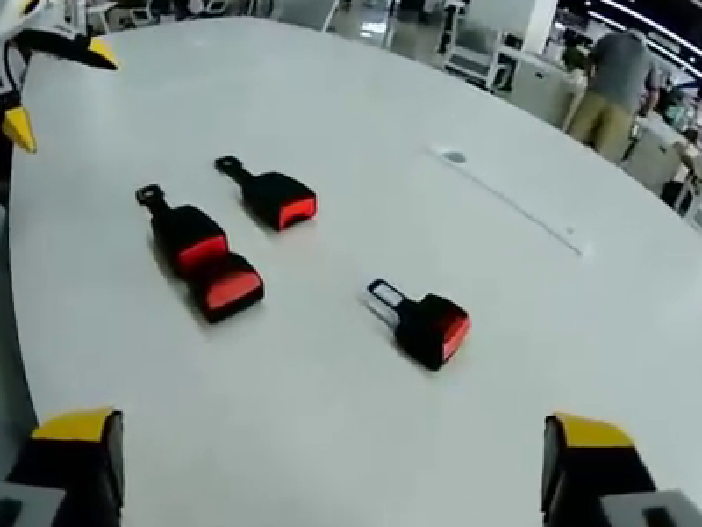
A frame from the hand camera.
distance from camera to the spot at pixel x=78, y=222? About 31.3 cm.
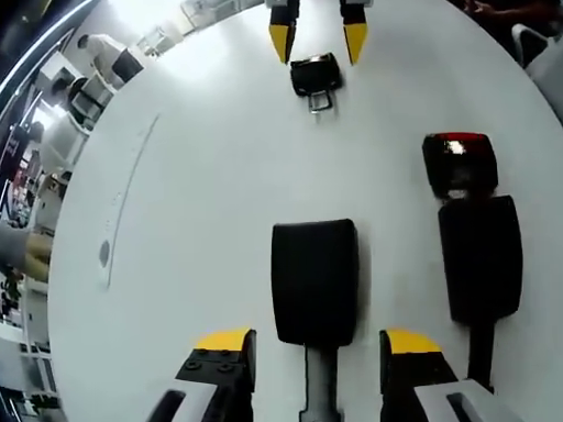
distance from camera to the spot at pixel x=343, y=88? About 20.4 cm.
